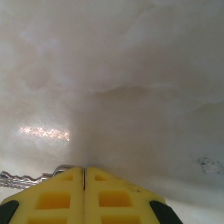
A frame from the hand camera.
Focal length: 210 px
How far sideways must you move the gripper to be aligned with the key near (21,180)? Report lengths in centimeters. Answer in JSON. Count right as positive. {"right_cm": -3.3}
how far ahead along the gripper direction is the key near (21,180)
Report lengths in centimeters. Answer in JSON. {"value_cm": 1.1}
